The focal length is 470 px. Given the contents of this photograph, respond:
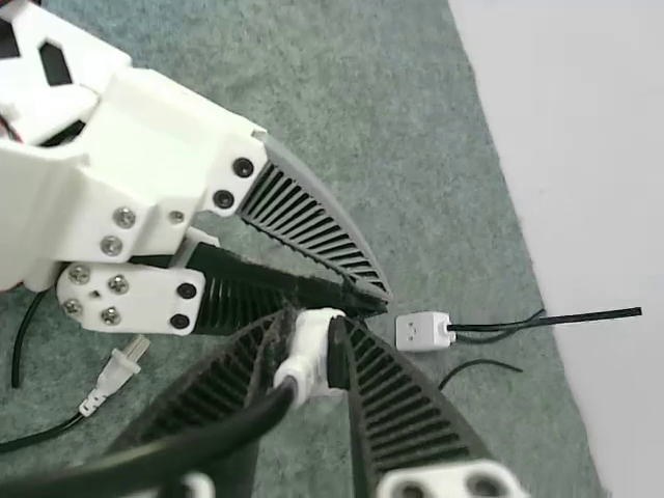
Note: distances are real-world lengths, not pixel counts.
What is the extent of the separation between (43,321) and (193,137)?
0.219 metres

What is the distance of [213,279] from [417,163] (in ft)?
1.194

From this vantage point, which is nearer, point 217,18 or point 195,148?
point 195,148

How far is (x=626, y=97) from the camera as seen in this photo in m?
0.438

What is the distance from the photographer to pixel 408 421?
0.285ft

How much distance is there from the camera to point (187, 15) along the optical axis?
37.5 centimetres

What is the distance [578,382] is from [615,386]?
39 millimetres

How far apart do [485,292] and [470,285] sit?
0.070 ft

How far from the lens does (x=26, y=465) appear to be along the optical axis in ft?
0.839

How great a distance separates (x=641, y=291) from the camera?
1.497 feet

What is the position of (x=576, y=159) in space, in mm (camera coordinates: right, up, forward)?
(241, 93, 484)

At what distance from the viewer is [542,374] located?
50.1 cm

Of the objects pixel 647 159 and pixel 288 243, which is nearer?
pixel 288 243

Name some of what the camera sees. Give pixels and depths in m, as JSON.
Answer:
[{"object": "white plug", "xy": [309, 358], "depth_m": 0.115}, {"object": "loose two-prong plug", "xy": [119, 369], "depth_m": 0.289}]

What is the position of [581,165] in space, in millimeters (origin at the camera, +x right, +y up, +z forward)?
(245, 86, 482)

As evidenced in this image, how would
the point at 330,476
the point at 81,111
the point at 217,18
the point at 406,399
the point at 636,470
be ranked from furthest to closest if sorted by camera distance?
the point at 636,470
the point at 217,18
the point at 330,476
the point at 81,111
the point at 406,399

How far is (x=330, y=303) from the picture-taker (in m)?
0.159

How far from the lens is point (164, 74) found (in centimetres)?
35.2
